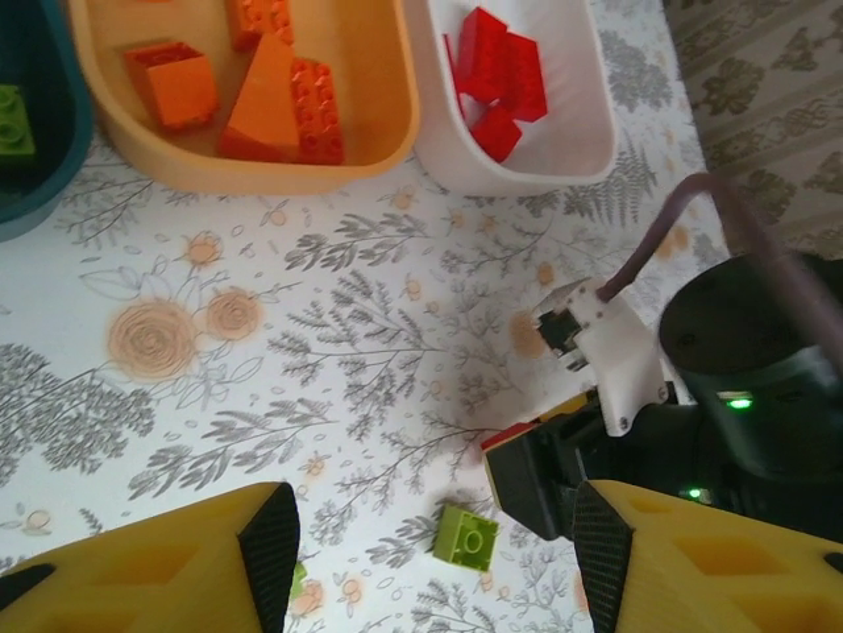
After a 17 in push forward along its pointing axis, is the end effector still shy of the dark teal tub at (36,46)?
nope

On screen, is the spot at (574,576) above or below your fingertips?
below

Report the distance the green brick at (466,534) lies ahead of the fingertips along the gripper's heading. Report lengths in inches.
6.2 in

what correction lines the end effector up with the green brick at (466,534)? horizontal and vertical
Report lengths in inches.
right 0.9 in; down 7.5 in

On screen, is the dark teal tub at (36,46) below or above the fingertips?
above

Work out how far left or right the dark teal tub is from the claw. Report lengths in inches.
left 6.6 in

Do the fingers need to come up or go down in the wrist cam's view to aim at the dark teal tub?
up

